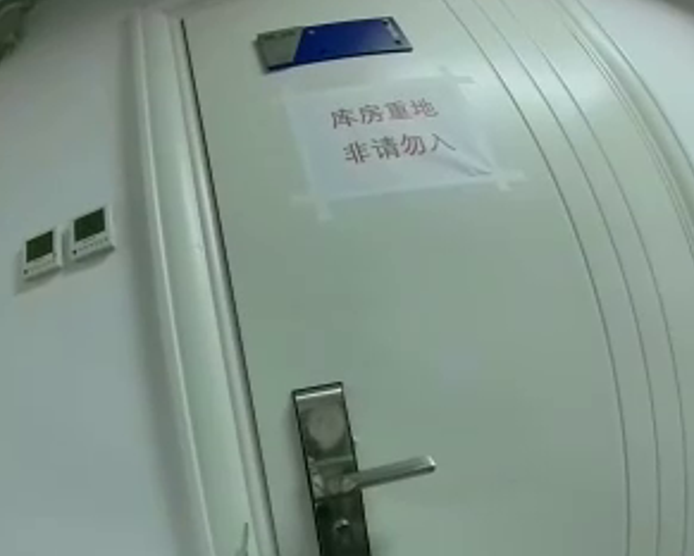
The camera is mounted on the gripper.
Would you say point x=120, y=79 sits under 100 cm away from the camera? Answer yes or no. yes
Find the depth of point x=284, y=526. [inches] 15.4 in
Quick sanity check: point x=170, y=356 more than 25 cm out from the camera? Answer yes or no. yes
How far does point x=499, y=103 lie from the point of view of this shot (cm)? 65.3 cm
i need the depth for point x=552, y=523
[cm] 42.3 cm
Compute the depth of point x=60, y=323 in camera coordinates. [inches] 18.4 in
